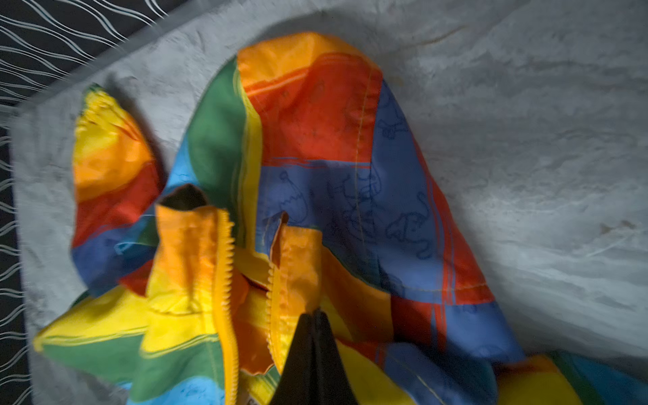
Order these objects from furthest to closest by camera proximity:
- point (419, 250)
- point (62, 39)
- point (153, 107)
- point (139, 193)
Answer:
point (62, 39) > point (153, 107) > point (139, 193) > point (419, 250)

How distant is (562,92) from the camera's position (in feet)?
0.37

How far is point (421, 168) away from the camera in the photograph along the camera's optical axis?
11.4cm

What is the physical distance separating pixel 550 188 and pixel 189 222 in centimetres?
18.0

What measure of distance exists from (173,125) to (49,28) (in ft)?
0.72

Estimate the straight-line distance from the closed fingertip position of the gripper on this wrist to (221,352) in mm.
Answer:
82

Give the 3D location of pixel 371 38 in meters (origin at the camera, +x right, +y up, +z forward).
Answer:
(0.039, 0.097, 0.148)

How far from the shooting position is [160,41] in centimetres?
23.6

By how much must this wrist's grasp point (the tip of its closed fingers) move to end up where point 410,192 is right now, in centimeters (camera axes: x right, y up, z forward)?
(4.9, 5.2, 1.6)

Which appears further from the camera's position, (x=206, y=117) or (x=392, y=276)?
(x=206, y=117)

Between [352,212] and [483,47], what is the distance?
111mm

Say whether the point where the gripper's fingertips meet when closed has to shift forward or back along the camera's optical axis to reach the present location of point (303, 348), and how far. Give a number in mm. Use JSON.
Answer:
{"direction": "back", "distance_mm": 21}

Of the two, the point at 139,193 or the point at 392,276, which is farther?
the point at 139,193

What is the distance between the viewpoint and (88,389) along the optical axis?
1.108 ft

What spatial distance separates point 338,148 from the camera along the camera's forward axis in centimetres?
12.2

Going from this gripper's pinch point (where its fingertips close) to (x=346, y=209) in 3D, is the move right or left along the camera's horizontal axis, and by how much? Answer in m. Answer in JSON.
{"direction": "right", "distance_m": 0.019}

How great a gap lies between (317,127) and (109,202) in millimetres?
250

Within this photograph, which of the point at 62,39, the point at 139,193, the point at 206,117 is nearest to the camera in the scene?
the point at 206,117

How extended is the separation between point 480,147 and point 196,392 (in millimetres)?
234

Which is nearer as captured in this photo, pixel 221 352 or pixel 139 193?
pixel 221 352

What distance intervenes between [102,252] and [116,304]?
2.98 inches

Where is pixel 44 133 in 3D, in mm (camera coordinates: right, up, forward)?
(-431, 96, 363)

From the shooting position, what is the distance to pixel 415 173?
11.2 centimetres

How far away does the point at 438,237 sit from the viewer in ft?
0.35

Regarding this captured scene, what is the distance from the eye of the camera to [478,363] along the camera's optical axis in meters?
0.10

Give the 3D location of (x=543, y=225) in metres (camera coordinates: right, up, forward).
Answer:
(0.120, -0.014, 0.117)

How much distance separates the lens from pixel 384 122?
0.11 metres
